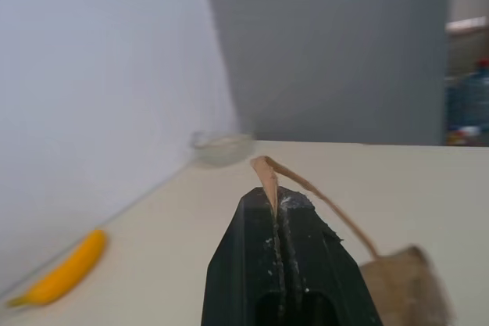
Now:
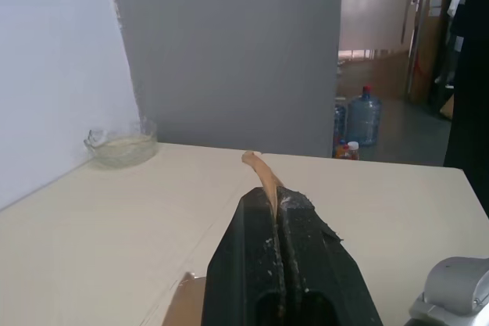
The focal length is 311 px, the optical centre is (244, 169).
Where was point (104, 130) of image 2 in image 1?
[205, 131]
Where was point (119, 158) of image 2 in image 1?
[220, 157]
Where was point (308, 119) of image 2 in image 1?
[415, 104]
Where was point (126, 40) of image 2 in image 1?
[221, 44]
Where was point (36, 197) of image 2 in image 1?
[153, 194]
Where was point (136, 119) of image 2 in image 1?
[233, 119]
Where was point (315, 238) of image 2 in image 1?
on the gripper
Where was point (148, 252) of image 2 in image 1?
hidden
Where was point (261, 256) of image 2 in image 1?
on the gripper
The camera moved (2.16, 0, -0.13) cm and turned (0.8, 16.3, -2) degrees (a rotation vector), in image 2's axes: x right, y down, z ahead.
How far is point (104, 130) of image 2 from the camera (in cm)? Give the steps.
In image 1: (205, 131)
Lens distortion: small
Without the rotation = (205, 131) rotated by (-0.8, -16.3, 2) degrees = (111, 129)
Disparity in x = 111 - 104 = 7 px, too small to triangulate
Depth: about 77.1 cm
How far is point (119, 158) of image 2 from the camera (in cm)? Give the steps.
In image 1: (220, 157)
Lens distortion: small
Without the rotation = (220, 157) rotated by (-0.8, -16.3, 2) degrees = (127, 158)
Disparity in x = 127 - 119 = 8 px, too small to triangulate
Depth: about 68.1 cm
